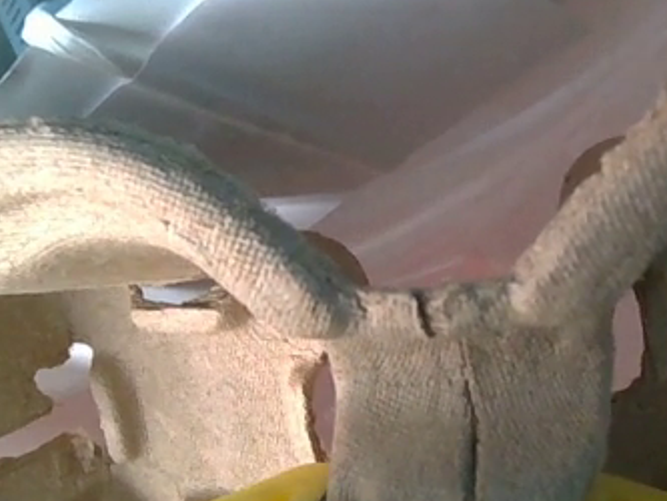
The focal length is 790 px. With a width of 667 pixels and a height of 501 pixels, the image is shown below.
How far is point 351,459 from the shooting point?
0.076m

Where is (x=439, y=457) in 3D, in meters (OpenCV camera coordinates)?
(0.010, 0.019, 0.071)

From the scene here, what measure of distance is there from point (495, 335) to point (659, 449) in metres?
0.045

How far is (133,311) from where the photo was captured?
4.75 inches

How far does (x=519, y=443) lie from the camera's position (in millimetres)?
69

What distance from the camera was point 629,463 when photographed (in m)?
0.096

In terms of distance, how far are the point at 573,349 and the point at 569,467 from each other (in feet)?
0.037

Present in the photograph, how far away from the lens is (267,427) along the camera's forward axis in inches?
4.61

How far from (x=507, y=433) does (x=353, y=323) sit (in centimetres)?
1.7

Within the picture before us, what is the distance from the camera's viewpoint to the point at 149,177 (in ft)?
0.239

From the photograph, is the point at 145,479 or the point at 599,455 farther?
the point at 145,479

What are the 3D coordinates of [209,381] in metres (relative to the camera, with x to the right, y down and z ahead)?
(-0.018, 0.019, 0.120)

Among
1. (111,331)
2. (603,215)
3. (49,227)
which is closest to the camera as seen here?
(603,215)

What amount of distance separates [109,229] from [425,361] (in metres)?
0.034

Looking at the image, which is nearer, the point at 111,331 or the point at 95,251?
the point at 95,251

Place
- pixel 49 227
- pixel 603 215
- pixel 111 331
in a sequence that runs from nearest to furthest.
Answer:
pixel 603 215 → pixel 49 227 → pixel 111 331

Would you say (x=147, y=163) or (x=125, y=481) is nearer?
(x=147, y=163)

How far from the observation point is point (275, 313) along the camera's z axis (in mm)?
71

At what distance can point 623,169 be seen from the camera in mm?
61

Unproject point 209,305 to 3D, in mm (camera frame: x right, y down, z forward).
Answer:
(-17, 8, 114)

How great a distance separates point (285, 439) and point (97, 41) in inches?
2.34

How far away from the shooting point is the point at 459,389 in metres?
0.069
